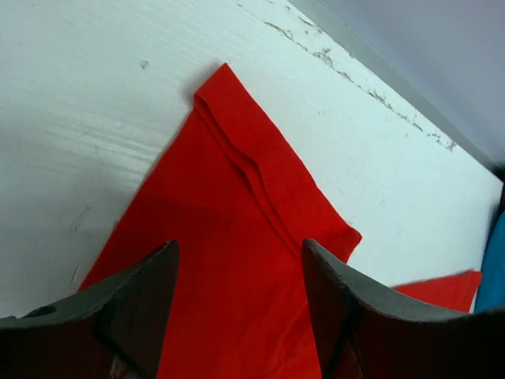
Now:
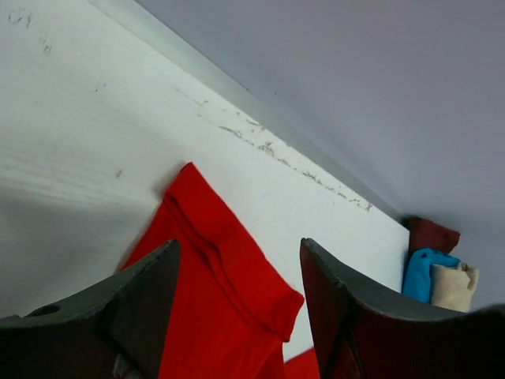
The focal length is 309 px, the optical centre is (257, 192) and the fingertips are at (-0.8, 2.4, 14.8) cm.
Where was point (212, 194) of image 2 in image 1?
[252, 103]
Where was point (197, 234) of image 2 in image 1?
[234, 148]
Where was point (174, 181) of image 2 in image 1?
[207, 83]
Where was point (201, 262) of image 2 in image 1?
[240, 181]
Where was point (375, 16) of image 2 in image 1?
out of view
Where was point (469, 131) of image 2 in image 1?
out of view
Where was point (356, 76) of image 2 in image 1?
out of view
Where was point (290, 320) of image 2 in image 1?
[344, 256]
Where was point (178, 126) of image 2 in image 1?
[213, 17]
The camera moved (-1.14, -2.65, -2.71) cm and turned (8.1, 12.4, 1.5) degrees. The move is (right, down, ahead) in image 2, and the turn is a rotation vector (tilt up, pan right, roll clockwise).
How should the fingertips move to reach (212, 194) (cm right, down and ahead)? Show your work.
Same point in image 1: (252, 103)
Lens distortion: small
Without the rotation = (252, 103) rotated by (-8.1, -12.4, -1.5) degrees = (183, 148)
Parallax in y = 148 − 194 = -46 px
Pixels from centre = 148 − 192 = -44 px
Depth = (focal length × move down − pixels from centre × move ahead) ÷ parallax = (309 × (-2.65) − (-44) × (-2.71)) ÷ (-46) = (-818.85 − 119.24) ÷ (-46) = -938.09 ÷ (-46) = 20.4 cm
Right of the camera = (x − centre x) × depth ÷ focal length = (212 − 257) × 20.4 ÷ 309 = -3.0 cm
Down from the camera = (y − centre y) × depth ÷ focal length = (194 − 192) × 20.4 ÷ 309 = 0.1 cm
Offset = (right, down, depth) − fingertips = (-3.0, 0.1, 20.4) − (-0.8, 2.4, 14.8) = (-2.2, -2.3, 5.6) cm
Is that point where the fingertips would close? no
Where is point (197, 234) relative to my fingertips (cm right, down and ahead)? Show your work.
Same point in image 1: (234, 148)
Lens distortion: small
Without the rotation = (234, 148) rotated by (-8.1, -12.4, -1.5) degrees = (164, 193)
Parallax in y = 193 − 234 = -41 px
Pixels from centre = 193 − 192 = 1 px
Depth = (focal length × move down − pixels from centre × move ahead) ÷ parallax = (309 × (-2.65) − 1 × (-2.71)) ÷ (-41) = (-818.85 − (-2.71)) ÷ (-41) = -816.14 ÷ (-41) = 19.9 cm
Right of the camera = (x − centre x) × depth ÷ focal length = (197 − 257) × 19.9 ÷ 309 = -3.9 cm
Down from the camera = (y − centre y) × depth ÷ focal length = (234 − 192) × 19.9 ÷ 309 = 2.7 cm
Offset = (right, down, depth) − fingertips = (-3.9, 2.7, 19.9) − (-0.8, 2.4, 14.8) = (-3.1, 0.3, 5.1) cm
Is that point where the fingertips would close? no
